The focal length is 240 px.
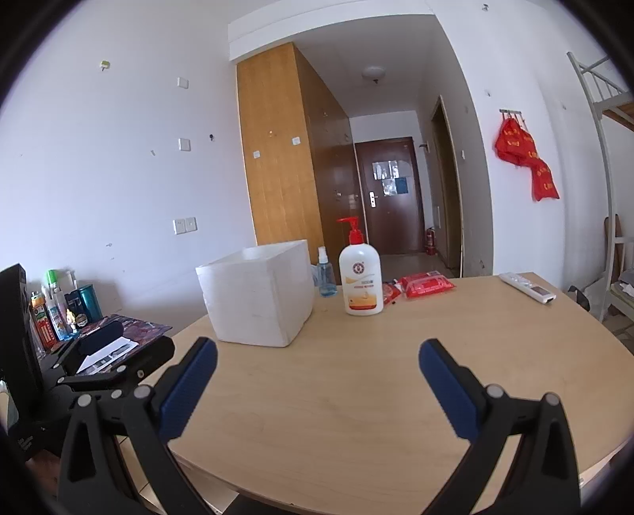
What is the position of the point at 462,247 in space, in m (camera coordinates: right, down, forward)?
(1.461, -0.223, 2.135)

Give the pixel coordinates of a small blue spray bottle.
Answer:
(327, 273)

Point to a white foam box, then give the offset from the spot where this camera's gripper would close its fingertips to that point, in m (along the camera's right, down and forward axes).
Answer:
(258,295), offset (-0.098, 0.006, 0.259)

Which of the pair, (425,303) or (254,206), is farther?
(254,206)

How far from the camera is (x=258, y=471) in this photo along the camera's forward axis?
0.171m

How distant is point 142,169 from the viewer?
94.9 cm

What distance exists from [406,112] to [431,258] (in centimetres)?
255.2

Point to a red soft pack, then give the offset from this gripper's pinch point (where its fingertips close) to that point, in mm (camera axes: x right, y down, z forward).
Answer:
(427, 284), offset (249, -3, 384)

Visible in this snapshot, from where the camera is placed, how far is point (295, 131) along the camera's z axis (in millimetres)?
1644

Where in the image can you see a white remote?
(527, 287)

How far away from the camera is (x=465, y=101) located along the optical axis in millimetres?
1211

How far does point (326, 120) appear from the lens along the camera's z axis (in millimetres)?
2194

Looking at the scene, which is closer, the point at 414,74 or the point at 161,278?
the point at 161,278

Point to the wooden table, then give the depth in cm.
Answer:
(396, 376), 28.8 cm

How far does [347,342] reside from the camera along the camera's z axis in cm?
39.3

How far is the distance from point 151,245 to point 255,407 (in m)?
1.138

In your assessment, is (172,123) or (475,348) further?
(172,123)

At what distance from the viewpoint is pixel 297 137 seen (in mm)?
1655

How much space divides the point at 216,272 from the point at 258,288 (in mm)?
91

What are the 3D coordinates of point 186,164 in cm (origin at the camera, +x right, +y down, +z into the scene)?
(-81.0, -65.1, 125.0)

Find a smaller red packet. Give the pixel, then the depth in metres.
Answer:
(390, 293), 0.522 metres

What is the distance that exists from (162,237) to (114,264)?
335mm

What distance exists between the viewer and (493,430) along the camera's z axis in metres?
0.046
